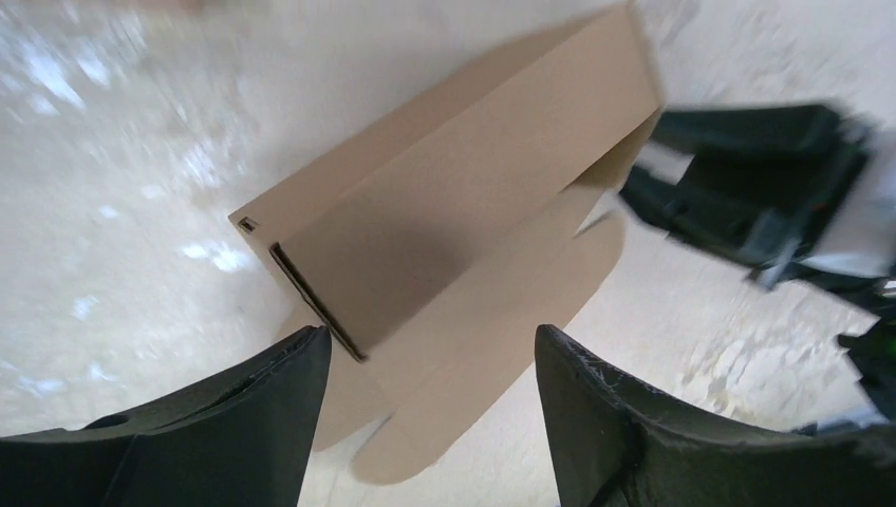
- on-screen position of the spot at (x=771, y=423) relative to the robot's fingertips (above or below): below
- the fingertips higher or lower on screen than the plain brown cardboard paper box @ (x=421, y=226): lower
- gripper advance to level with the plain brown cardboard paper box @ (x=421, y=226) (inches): 1.0
